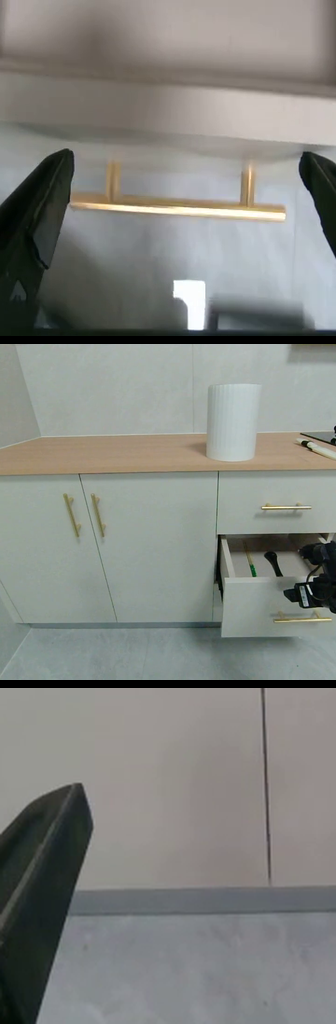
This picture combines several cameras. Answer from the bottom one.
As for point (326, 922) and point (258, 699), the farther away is point (326, 922).
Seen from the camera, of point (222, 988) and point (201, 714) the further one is point (222, 988).
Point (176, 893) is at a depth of 99.3 cm.
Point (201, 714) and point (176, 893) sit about 36.4 cm from each other.
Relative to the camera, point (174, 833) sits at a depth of 84.7 cm.
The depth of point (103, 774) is 79.3 cm.
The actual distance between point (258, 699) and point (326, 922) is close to 44.5 cm.
